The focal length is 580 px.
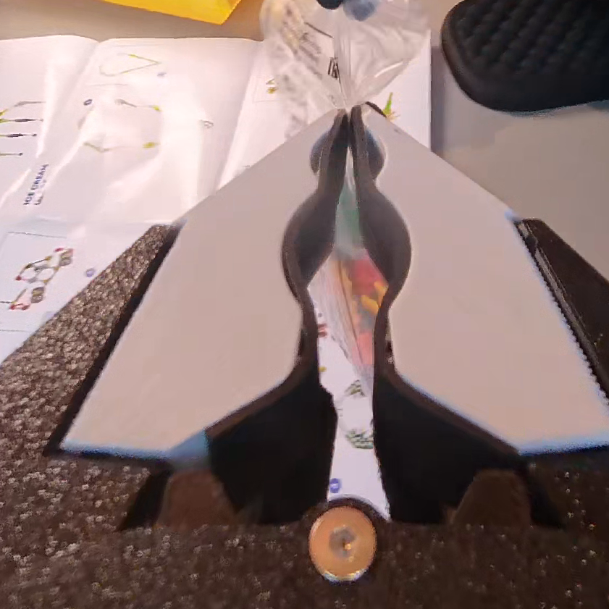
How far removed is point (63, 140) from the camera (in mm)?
441

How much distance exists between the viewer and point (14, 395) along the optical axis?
77 millimetres

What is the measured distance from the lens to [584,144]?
0.377 m

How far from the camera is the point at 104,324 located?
84 mm

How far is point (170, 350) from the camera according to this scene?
80 millimetres

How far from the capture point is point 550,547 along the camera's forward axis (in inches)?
2.21

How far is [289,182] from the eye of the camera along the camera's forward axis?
0.341 ft

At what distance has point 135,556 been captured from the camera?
59 mm

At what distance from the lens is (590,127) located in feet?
1.250
